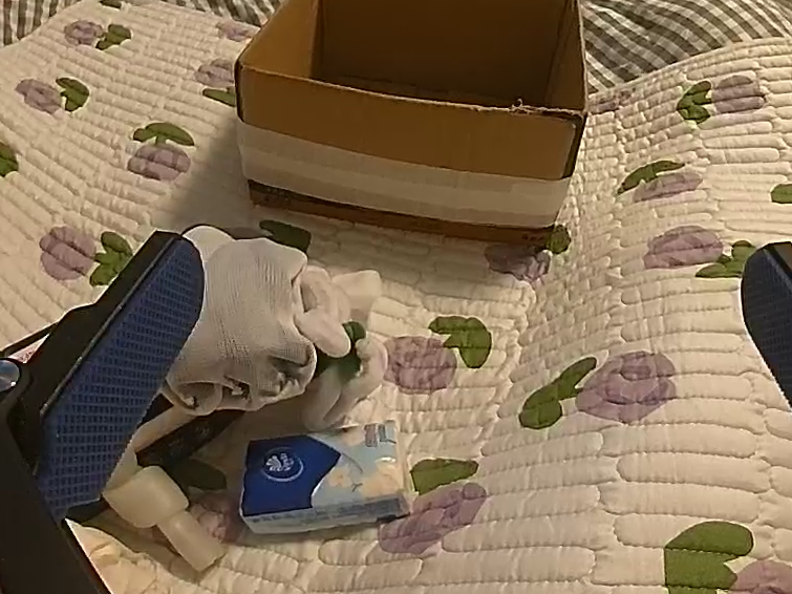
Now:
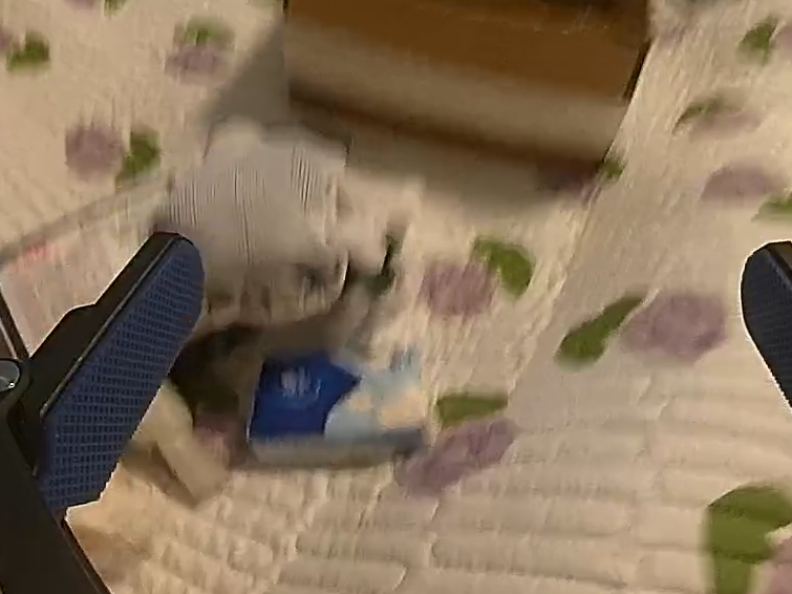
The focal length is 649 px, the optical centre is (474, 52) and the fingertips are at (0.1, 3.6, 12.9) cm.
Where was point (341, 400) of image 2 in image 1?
[324, 475]
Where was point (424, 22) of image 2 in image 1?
[371, 114]
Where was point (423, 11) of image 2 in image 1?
[370, 99]
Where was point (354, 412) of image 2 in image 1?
[336, 486]
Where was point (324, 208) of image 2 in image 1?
[290, 299]
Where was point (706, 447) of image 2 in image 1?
[661, 493]
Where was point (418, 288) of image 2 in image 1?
[384, 368]
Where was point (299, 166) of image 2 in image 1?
[264, 261]
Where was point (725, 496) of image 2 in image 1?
[682, 535]
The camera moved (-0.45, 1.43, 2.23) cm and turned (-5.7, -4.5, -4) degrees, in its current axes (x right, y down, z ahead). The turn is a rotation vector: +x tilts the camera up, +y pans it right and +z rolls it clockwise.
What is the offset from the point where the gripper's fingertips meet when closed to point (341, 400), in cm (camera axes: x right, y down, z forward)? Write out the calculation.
In image 1: (324, 475)
Lens distortion: too large to triangulate
Estimated depth ≈ 22.4 cm
Right of the camera ≈ -5.2 cm
Down from the camera ≈ 13.6 cm
From the fingertips = (right, down, depth) - fingertips = (-5.2, 13.6, 22.4) - (0.1, 3.6, 12.9) = (-5.3, 10.0, 9.5) cm
Is that point where the fingertips would close? no
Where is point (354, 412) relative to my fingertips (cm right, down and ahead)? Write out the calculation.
In image 1: (336, 486)
Lens distortion: too large to triangulate
Estimated depth ≈ 21.9 cm
Right of the camera ≈ -4.6 cm
Down from the camera ≈ 13.9 cm
From the fingertips = (right, down, depth) - fingertips = (-4.6, 13.9, 21.9) - (0.1, 3.6, 12.9) = (-4.7, 10.3, 9.0) cm
Is that point where the fingertips would close? no
